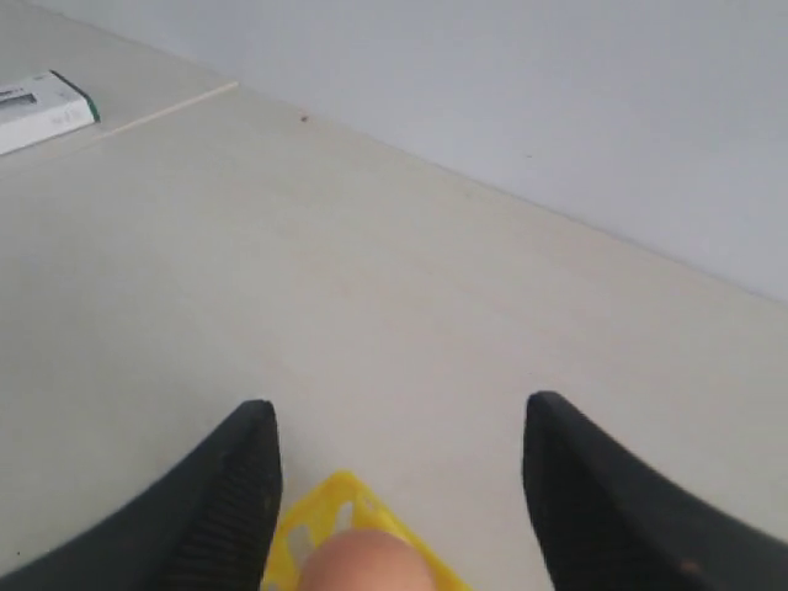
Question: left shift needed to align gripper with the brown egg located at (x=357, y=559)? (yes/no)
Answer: yes

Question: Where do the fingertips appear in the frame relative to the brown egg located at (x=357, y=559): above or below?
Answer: above

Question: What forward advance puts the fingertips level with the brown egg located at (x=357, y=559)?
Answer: 4 cm

